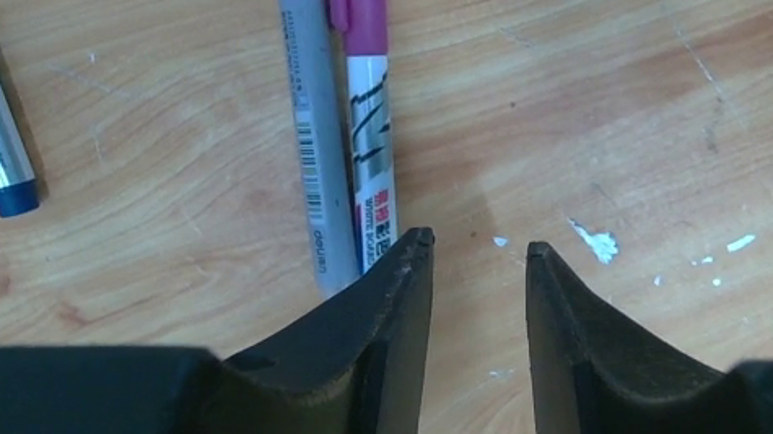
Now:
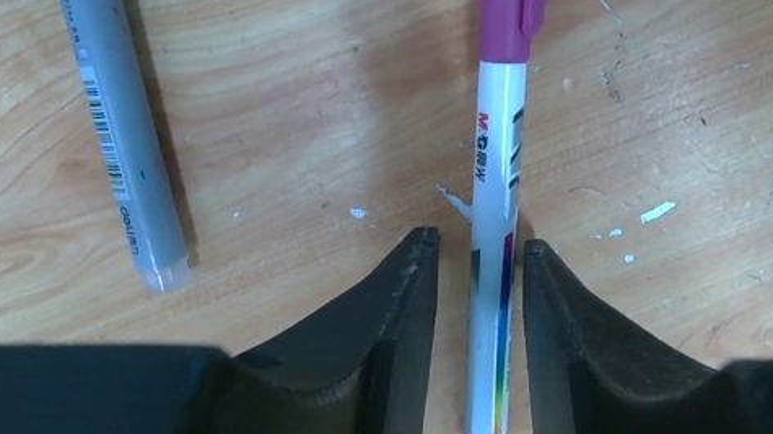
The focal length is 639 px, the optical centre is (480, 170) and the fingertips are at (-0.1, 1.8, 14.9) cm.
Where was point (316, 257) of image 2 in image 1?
[462, 279]
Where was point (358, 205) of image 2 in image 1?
[501, 235]
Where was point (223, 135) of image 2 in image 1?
[398, 172]
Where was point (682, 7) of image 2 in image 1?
[766, 80]
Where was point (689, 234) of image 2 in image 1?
[764, 262]
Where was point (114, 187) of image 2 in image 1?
[312, 214]
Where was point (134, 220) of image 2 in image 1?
[325, 242]
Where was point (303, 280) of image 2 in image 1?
[448, 299]
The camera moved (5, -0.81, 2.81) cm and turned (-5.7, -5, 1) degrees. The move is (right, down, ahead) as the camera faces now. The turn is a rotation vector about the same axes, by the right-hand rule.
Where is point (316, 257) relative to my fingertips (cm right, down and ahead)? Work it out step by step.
In image 1: (462, 279)
Lens distortion: small
With the camera's turn undone = (462, 279) rotated by (5.7, 5, -1) degrees = (519, 214)
Shift in x = 519 - 316 = 203 px
Pixels from centre = 519 - 480 = 39 px
Depth = (focal length × move right - pixels from centre × move ahead) / shift = (639 × 5 - 39 × 2.81) / 203 = (3195 - 109.59) / 203 = 3085.41 / 203 = 15.2 cm
Right of the camera = (x - centre x) × depth / focal length = (316 - 480) × 15.2 / 639 = -3.9 cm
Down from the camera = (y - centre y) × depth / focal length = (257 - 170) × 15.2 / 639 = 2.1 cm
From the fingertips = (right, down, depth) - fingertips = (-3.9, 2.1, 15.2) - (-0.1, 1.8, 14.9) = (-3.8, 0.3, 0.3) cm
Would the fingertips close on that exact spot? maybe
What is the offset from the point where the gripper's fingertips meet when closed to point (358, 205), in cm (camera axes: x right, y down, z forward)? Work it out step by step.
In image 1: (501, 235)
Lens distortion: small
With the camera's turn undone = (501, 235) rotated by (5.7, 5, -1) degrees = (557, 171)
Shift in x = 557 - 358 = 199 px
Pixels from centre = 557 - 480 = 77 px
Depth = (focal length × move right - pixels from centre × move ahead) / shift = (639 × 5 - 77 × 2.81) / 199 = (3195 - 216.37) / 199 = 2978.63 / 199 = 15.0 cm
Right of the camera = (x - centre x) × depth / focal length = (358 - 480) × 15.0 / 639 = -2.9 cm
Down from the camera = (y - centre y) × depth / focal length = (205 - 170) × 15.0 / 639 = 0.8 cm
From the fingertips = (right, down, depth) - fingertips = (-2.9, 0.8, 15.0) - (-0.1, 1.8, 14.9) = (-2.8, -1.0, 0.1) cm
Would the fingertips close on that exact spot? maybe
